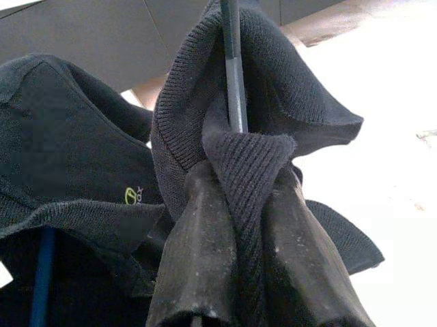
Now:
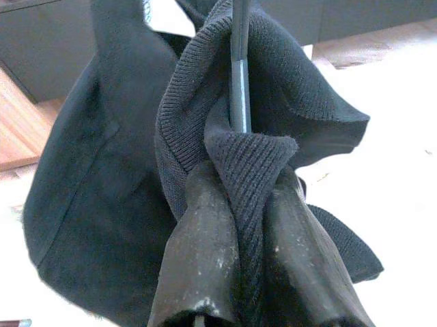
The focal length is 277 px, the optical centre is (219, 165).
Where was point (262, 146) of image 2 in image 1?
moved
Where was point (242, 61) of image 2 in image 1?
moved
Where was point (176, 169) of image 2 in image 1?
moved
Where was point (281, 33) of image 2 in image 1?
moved
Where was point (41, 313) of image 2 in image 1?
out of view
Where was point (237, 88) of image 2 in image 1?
moved
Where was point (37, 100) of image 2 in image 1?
out of view
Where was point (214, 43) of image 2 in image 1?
moved
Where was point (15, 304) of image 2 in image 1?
out of view
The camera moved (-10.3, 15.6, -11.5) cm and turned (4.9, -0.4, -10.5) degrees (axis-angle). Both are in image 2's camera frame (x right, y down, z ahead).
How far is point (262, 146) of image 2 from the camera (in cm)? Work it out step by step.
Same point in image 1: it moved, so can't triangulate
Depth ≈ 6.5 cm
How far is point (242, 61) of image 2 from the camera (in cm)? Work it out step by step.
Same point in image 1: it moved, so can't triangulate
Depth ≈ 9.5 cm
